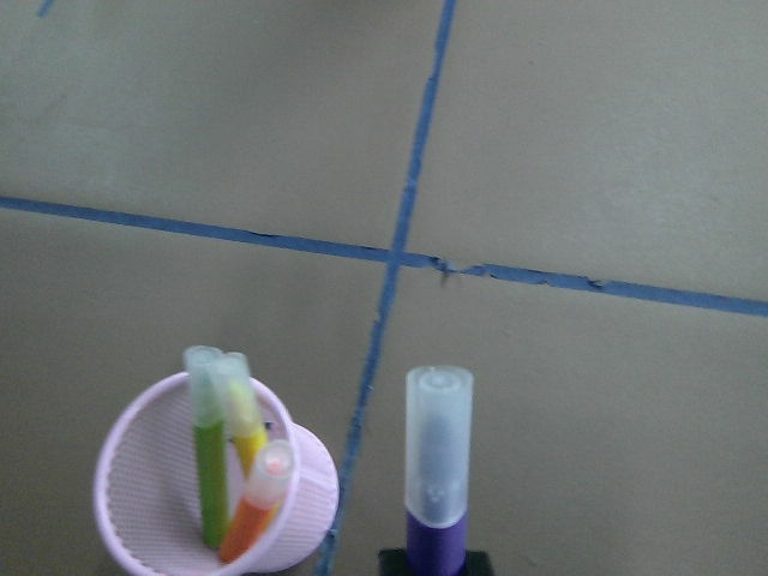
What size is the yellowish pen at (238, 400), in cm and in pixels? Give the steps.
True size ~ 4.7 cm
Edge pixels: (226, 355), (255, 458)
Size in the image = sqrt((255 - 226)**2 + (458 - 355)**2) = 107 px
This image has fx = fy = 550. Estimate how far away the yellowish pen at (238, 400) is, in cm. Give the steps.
Depth = focal length * true size / size in the image = 550 * 4.7 / 107 = 24.2 cm
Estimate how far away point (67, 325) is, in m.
0.391
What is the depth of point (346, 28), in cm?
48.3
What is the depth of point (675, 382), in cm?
32.2
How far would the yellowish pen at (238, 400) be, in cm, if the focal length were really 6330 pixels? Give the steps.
Depth = focal length * true size / size in the image = 6330 * 4.7 / 107 = 278.0 cm
